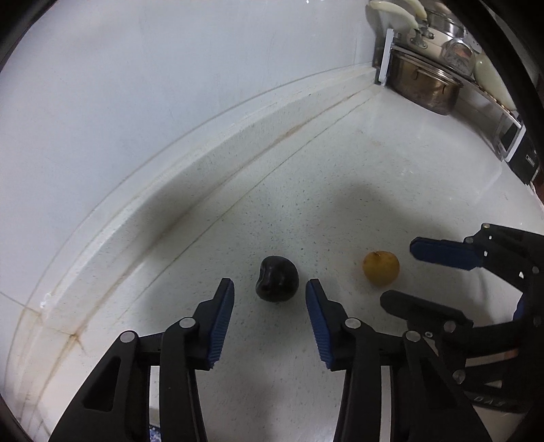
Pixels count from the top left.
The image puts the spot at pixel 388,337 at a depth of sixty-eight millimetres.
The image puts the spot at pixel 393,293 at a depth of ninety-nine millimetres.
The image puts the spot at pixel 209,287 at a depth of one hundred forty-eight millimetres.
